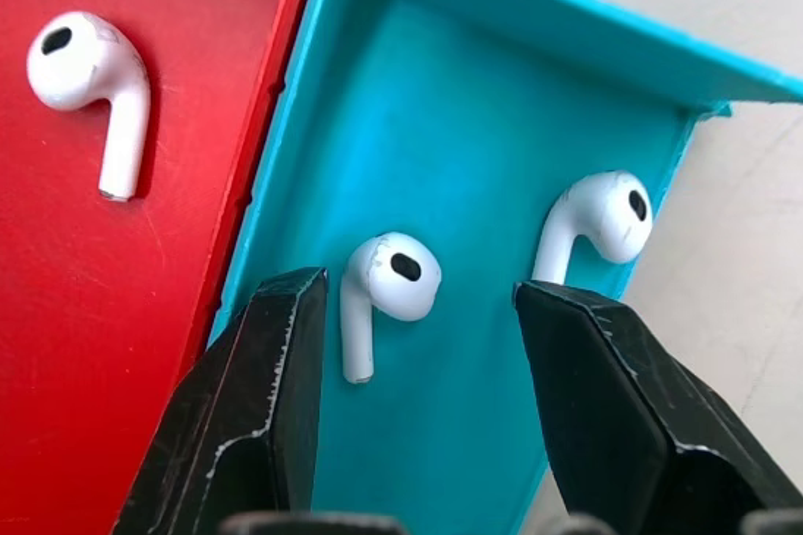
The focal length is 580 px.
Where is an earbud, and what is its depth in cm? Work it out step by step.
Position in the image: (391, 276)
Endpoints: (342, 338), (424, 244)
Size in pixels = sqrt((424 - 342)^2 + (338 - 244)^2) = 125 px
Real size: about 2.4 cm
Distance = focal length * real size / size in pixels = 580 * 2.4 / 125 = 11.1 cm
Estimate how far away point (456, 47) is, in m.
0.11
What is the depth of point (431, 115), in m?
0.11
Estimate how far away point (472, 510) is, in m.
0.12
